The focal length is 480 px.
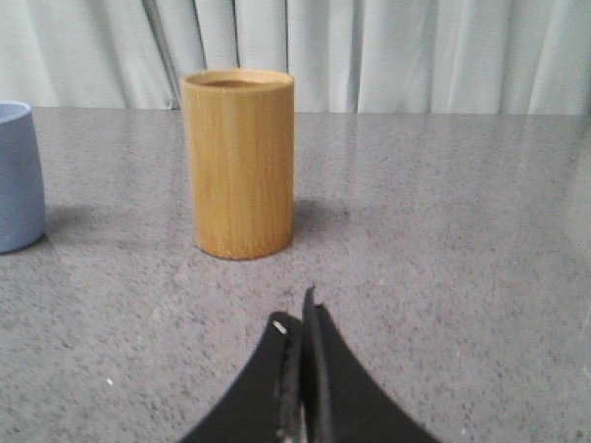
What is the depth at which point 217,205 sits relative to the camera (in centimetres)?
34.7

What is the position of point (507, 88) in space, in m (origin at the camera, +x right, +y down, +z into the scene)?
(0.311, -0.195, 0.715)

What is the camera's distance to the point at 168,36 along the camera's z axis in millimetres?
719

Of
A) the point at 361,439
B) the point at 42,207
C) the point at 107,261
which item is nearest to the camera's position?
the point at 361,439

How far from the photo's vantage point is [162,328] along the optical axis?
11.66 inches

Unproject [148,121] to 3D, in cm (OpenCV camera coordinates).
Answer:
(-21.9, -15.0, 71.8)

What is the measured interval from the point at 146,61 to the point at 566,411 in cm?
70.1

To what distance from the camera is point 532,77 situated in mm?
702

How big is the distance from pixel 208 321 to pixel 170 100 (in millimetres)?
550

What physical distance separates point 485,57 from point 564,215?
1.127 feet

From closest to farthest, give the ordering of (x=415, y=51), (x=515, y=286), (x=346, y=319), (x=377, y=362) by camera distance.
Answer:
1. (x=377, y=362)
2. (x=346, y=319)
3. (x=515, y=286)
4. (x=415, y=51)

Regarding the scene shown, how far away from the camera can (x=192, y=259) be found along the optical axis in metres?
0.368

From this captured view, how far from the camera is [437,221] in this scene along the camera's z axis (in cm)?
42.3

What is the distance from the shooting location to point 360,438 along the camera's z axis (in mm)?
66

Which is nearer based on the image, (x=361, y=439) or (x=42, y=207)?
(x=361, y=439)

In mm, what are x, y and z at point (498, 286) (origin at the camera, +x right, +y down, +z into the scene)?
(139, 44, 334)

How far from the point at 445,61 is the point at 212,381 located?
60.5cm

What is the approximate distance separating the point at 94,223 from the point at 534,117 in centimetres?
62.4

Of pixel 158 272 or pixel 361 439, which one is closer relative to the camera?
pixel 361 439

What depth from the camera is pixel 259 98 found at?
0.313 meters

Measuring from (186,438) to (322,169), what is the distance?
485 mm

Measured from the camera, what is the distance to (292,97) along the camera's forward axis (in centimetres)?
34.0

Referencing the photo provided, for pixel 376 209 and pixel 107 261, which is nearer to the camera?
pixel 107 261
